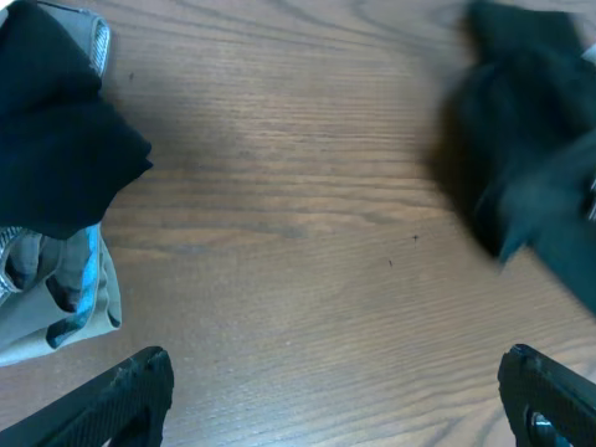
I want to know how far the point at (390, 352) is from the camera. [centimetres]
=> 33.5 centimetres
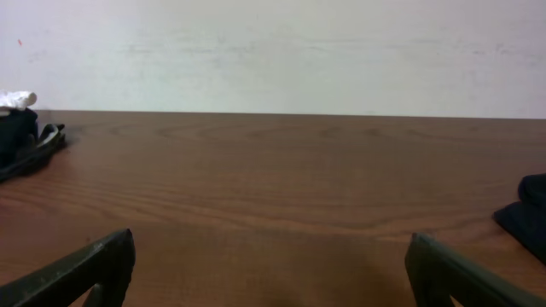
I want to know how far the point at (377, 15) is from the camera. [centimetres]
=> 50.0 centimetres
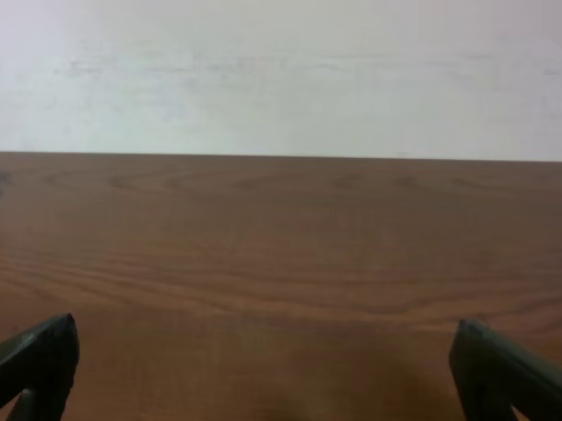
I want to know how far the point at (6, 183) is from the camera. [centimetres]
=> 56.1 centimetres
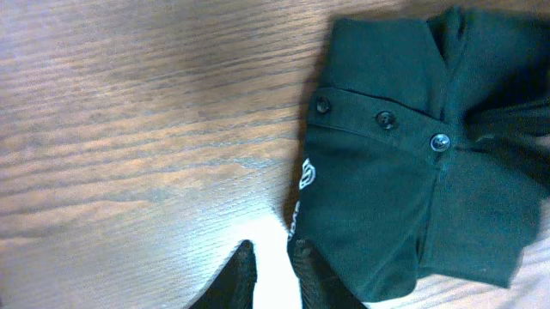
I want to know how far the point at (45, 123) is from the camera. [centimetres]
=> 21.3 centimetres
